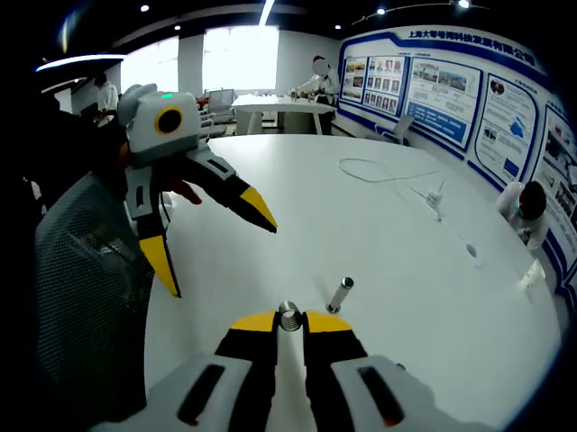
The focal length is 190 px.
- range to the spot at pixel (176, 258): 234 millimeters
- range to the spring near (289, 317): 117 millimeters
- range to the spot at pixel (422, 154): 818 millimeters
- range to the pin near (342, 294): 171 millimeters
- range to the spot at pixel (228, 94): 2622 millimeters
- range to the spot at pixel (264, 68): 3216 millimeters
